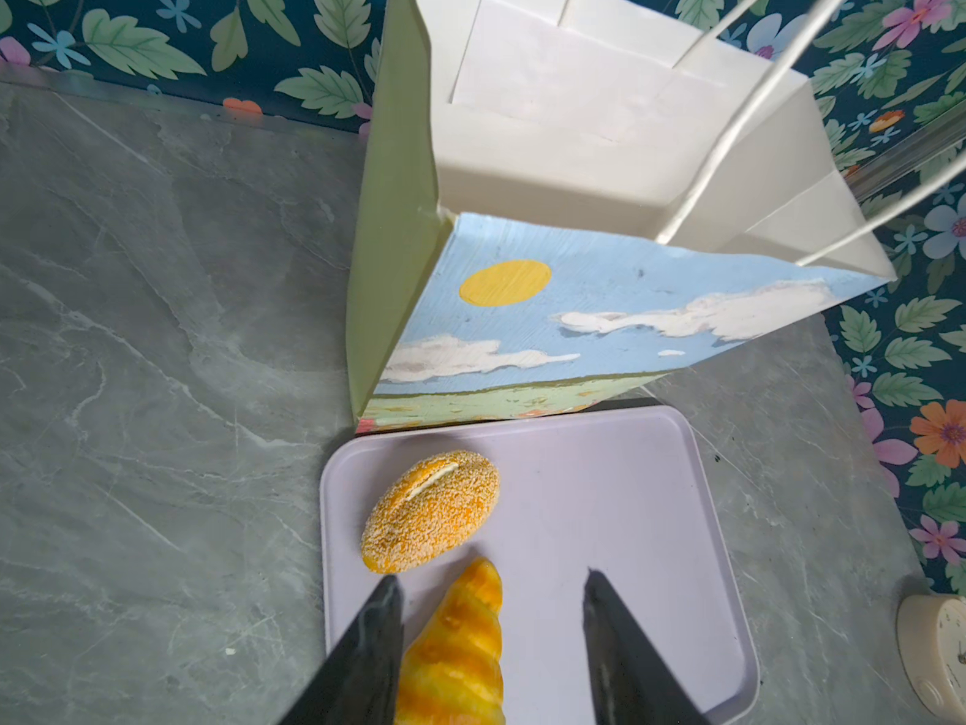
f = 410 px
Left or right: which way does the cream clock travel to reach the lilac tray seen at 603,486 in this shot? Left
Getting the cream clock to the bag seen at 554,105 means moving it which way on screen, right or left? Left
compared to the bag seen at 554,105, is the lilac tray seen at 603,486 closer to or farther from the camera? Farther
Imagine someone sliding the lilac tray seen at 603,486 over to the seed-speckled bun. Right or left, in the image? Left
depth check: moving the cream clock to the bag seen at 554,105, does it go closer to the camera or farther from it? Closer
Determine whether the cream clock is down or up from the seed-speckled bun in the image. Down
